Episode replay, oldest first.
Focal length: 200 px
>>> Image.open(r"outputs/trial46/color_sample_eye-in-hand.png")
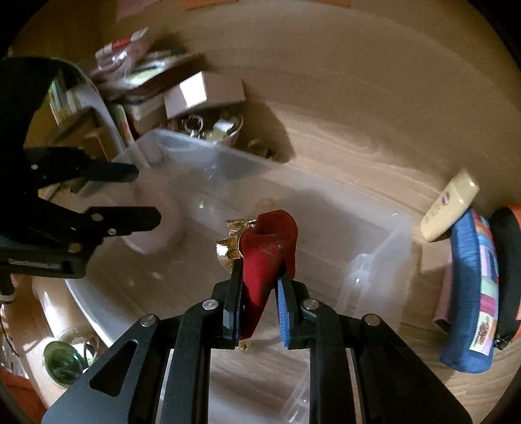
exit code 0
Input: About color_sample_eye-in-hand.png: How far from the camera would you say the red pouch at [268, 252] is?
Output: Approx. 9.8 cm.
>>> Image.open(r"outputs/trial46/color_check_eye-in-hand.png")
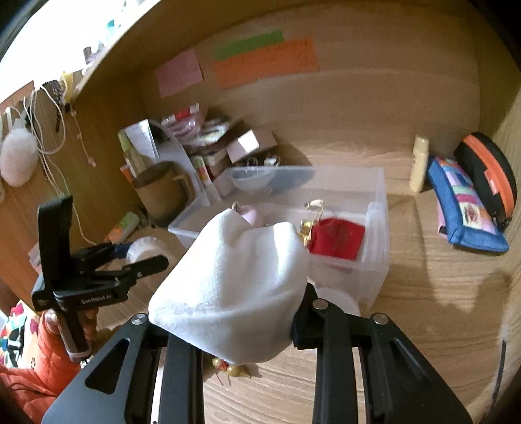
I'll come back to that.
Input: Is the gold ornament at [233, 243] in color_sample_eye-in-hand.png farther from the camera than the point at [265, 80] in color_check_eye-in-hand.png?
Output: No.
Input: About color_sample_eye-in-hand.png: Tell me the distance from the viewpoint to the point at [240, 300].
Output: Approx. 7.7 cm.
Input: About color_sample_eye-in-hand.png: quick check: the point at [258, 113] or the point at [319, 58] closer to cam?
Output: The point at [319, 58].
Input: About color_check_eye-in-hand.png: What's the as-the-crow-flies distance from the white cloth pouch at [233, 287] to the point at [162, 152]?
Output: Approx. 38.1 cm.
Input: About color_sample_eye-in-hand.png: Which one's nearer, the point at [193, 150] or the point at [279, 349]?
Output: The point at [279, 349].
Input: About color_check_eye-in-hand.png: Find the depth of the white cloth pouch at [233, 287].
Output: Approx. 7.0 cm.
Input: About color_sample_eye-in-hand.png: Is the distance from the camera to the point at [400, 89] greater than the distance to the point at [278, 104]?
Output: No.
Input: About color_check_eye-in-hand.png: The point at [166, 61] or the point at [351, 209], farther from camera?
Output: The point at [166, 61].
